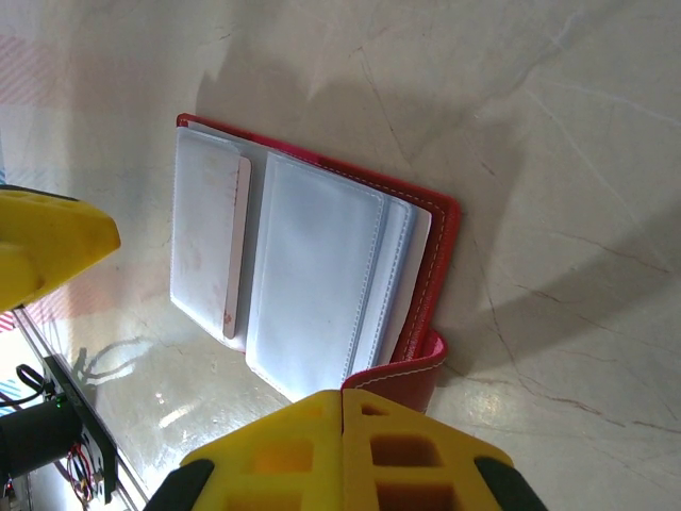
1. Quick one: the point at (277, 257) or the point at (89, 21), which is farther out from the camera?
A. the point at (277, 257)
B. the point at (89, 21)
B.
2. depth check: the point at (239, 208) beyond the point at (369, 80)?
A. Yes
B. No
A.
3. What's the distance from my viewpoint to the pale card located at (236, 246)?
A. 18.1 centimeters
B. 37.6 centimeters
A.
4. which one closer to camera, the point at (326, 318) or the point at (569, 323)?
A. the point at (326, 318)
B. the point at (569, 323)
B.
5. What is the true 3D distance from the pale card located at (236, 246) to the point at (239, 208)? Use cm.
1.7 centimeters
